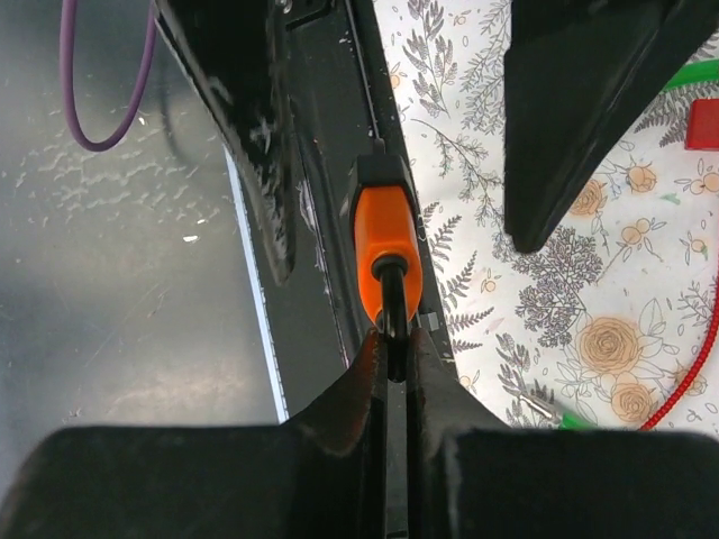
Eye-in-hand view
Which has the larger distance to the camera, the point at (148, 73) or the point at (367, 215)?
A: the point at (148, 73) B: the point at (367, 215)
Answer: A
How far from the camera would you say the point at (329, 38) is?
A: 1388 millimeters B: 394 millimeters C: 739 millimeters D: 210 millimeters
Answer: B
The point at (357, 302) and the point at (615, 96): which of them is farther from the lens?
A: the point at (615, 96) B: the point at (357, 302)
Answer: B
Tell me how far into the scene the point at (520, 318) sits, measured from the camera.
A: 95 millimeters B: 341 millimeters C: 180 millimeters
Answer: B
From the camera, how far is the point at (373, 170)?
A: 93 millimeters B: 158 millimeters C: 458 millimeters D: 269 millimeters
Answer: B
